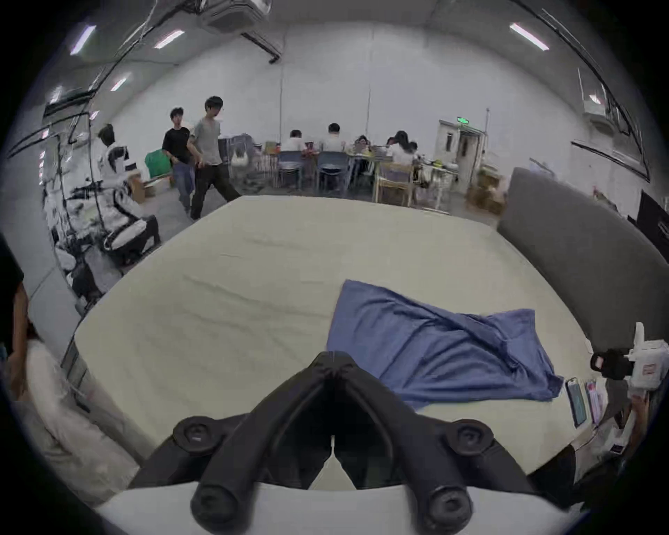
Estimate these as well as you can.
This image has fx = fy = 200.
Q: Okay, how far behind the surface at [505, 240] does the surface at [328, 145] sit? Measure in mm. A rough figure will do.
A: 1627 mm
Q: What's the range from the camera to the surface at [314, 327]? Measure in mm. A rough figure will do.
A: 441 mm
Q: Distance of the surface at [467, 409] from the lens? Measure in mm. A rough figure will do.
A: 263 mm
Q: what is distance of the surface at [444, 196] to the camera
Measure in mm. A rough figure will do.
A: 4597 mm
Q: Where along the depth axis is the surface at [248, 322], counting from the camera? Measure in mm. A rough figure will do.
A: 436 mm
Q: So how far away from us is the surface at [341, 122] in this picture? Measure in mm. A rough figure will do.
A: 4595 mm
